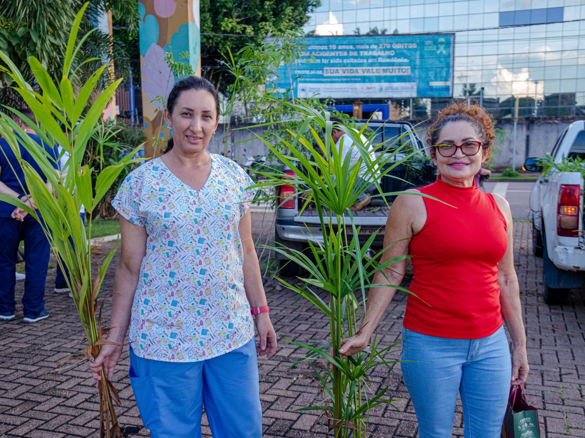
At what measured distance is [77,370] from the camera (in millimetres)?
4424

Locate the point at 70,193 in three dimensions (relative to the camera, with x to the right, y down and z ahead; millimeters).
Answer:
(-796, -91, 2060)

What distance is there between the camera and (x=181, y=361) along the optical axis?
7.11 ft

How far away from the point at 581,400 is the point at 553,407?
0.24 metres

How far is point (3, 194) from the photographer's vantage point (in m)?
2.04

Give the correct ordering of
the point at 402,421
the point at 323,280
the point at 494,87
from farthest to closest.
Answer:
the point at 494,87, the point at 402,421, the point at 323,280

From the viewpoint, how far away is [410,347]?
90.4 inches

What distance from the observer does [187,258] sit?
7.21 feet

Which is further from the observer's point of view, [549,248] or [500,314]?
[549,248]

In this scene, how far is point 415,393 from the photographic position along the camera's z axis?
7.53 ft

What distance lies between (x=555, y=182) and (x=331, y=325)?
4.31 meters

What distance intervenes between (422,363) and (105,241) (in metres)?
8.64

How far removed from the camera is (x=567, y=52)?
3220 centimetres

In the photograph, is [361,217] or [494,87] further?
[494,87]

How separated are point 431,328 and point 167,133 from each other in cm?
735

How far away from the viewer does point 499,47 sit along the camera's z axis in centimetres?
3361

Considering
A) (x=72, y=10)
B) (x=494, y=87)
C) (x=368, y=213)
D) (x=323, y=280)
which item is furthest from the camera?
(x=494, y=87)

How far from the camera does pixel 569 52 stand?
105 ft

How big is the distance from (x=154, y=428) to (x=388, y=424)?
1.77 m

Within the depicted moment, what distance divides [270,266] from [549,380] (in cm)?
422

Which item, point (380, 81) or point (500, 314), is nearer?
point (500, 314)

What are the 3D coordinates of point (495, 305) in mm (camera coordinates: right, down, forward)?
(823, 351, 2325)

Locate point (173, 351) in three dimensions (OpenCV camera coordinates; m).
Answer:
(-0.45, 0.50, 2.16)
